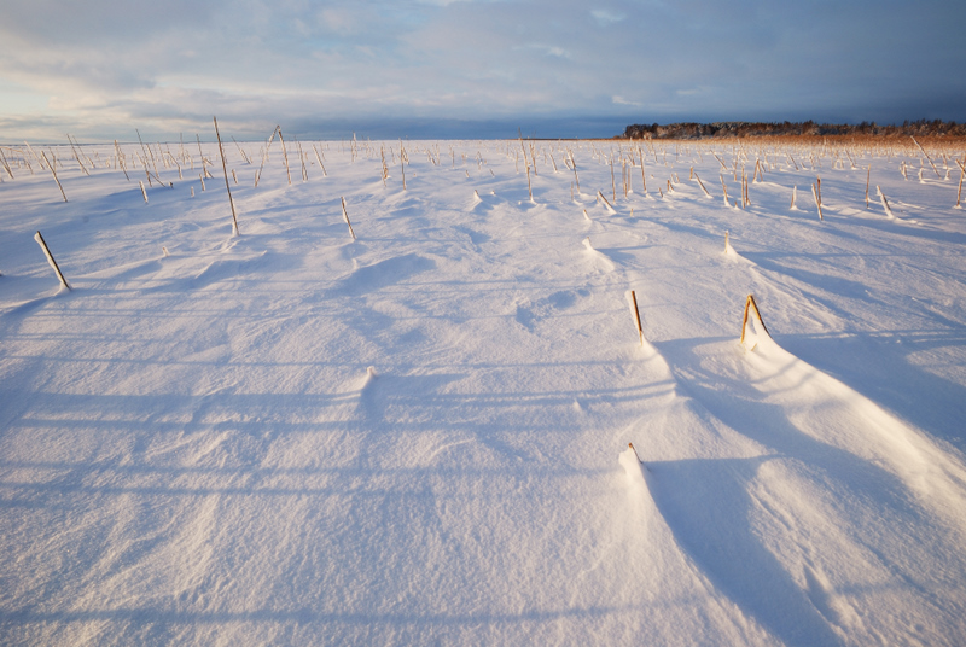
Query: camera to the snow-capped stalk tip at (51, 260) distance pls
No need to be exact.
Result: Depth: 167 centimeters.
